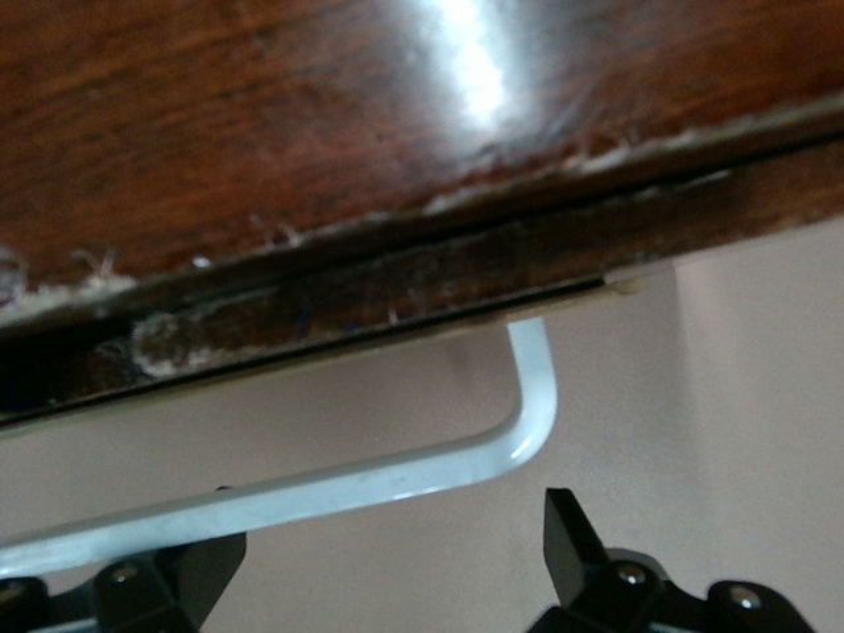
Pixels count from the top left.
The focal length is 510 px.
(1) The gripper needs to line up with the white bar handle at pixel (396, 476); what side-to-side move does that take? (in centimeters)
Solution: Right: 0.4 cm
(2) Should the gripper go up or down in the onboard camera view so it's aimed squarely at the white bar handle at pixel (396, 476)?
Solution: Up
